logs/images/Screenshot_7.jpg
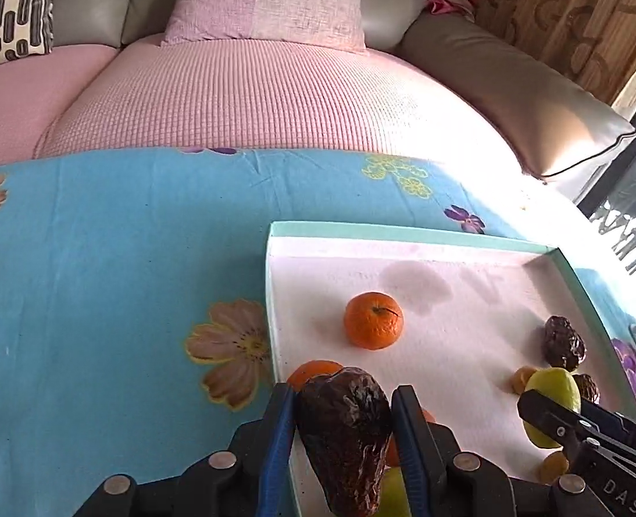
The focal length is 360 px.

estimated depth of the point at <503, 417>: 20.3cm.
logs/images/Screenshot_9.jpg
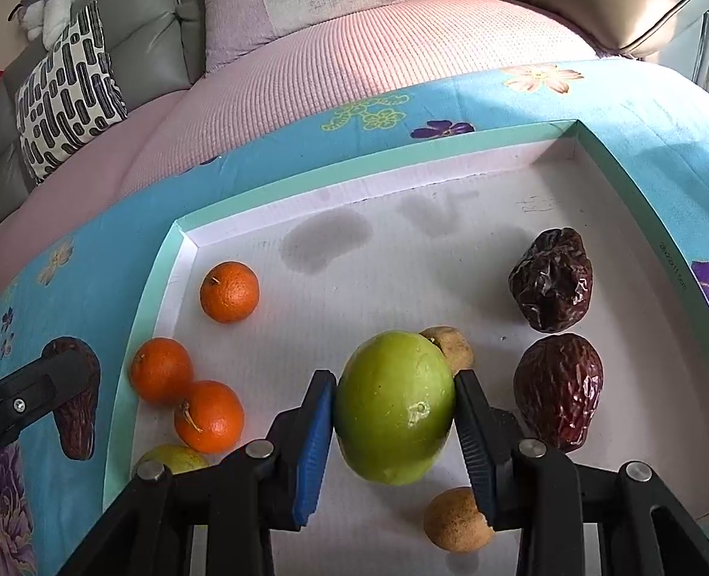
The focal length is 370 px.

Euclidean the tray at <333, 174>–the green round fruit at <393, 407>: 16.7cm.
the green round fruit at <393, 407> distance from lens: 9.9cm.
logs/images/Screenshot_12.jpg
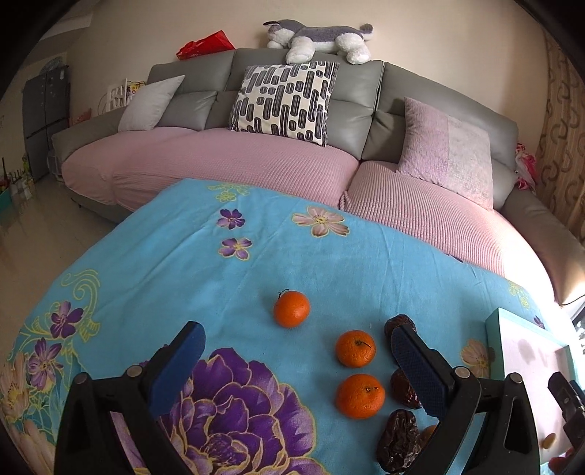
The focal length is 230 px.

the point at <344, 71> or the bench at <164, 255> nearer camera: The bench at <164, 255>.
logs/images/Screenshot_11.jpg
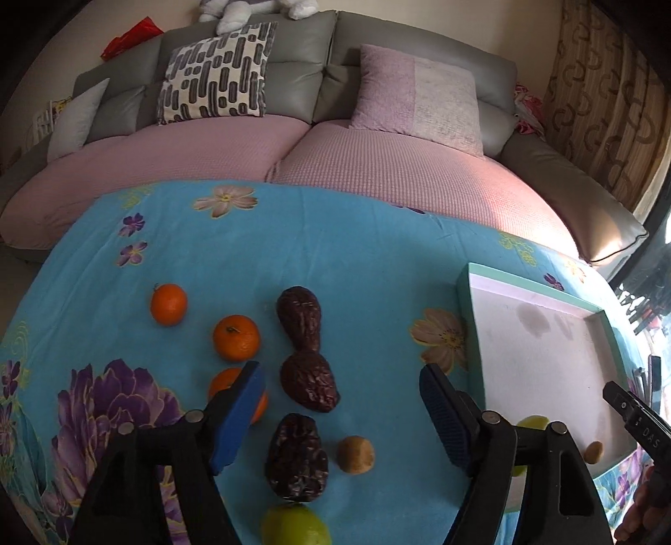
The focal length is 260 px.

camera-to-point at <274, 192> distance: 32.2cm.
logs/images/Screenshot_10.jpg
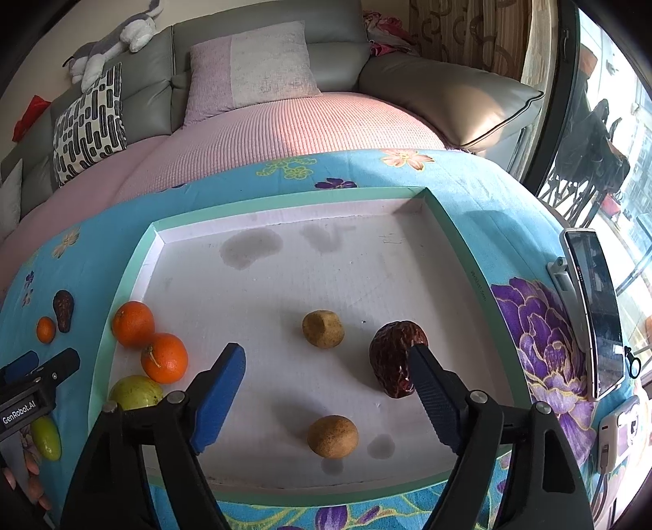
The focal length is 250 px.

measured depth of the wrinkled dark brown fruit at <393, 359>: 12.7cm.
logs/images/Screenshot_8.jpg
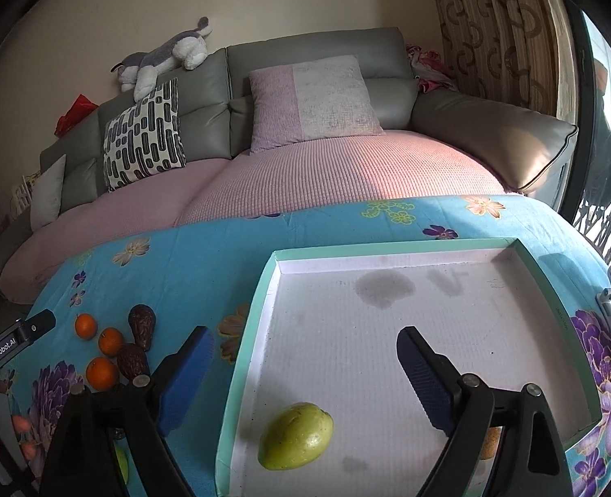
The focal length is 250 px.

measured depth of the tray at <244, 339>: 18.1cm.
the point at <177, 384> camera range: 6.8cm.
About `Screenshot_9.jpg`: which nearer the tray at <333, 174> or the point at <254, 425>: The point at <254, 425>.
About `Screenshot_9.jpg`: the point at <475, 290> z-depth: 17.3cm.
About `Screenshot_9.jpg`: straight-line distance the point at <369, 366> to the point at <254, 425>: 9.3cm.
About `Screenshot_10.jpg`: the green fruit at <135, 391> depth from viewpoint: 10.9cm.
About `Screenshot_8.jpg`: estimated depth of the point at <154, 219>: 50.8cm.
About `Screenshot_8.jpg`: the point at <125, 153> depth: 71.2cm.
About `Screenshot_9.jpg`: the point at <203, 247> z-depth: 26.5cm.
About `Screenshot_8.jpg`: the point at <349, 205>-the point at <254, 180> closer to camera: The point at <349, 205>.
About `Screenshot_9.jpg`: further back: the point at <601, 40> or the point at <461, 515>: The point at <601, 40>.
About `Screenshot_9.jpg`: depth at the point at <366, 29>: 43.7cm.
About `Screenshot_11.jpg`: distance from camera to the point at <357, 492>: 13.1cm.
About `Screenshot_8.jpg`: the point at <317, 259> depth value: 26.0cm.
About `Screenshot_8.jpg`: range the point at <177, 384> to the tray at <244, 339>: 11.6cm.
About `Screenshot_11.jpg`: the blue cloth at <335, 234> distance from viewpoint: 28.2cm.
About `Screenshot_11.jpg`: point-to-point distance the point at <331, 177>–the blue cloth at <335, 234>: 17.6cm.
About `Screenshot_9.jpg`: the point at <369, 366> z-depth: 10.8cm.
